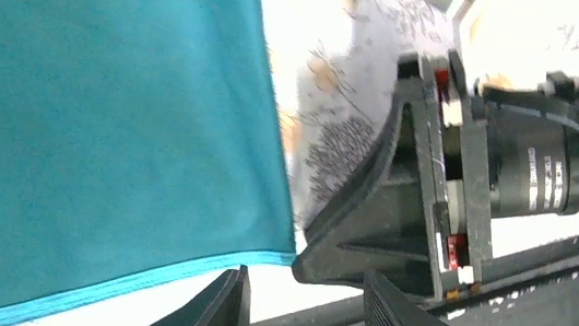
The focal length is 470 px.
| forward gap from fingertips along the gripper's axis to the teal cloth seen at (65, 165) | 9.0cm. |
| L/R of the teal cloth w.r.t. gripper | Left. |
